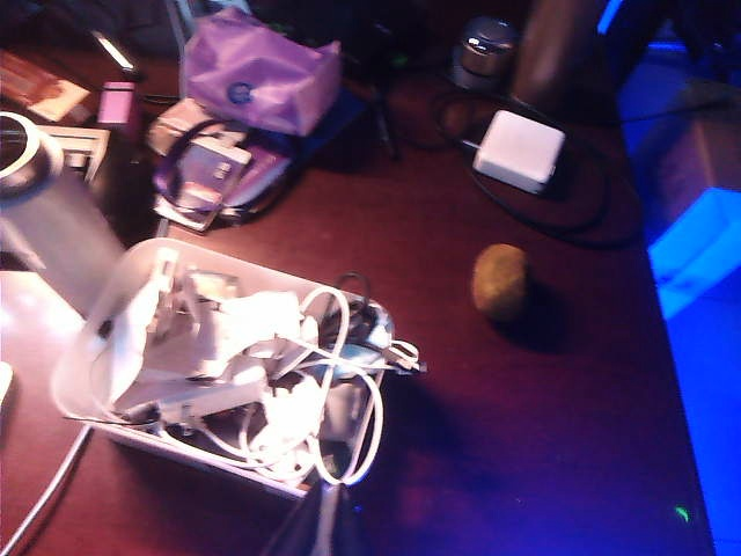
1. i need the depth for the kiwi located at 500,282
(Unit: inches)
18.4
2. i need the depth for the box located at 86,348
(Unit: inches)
15.7
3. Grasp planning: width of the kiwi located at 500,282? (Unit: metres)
0.051
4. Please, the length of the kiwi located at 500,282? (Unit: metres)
0.073
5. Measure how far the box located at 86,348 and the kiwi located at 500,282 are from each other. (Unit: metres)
0.339
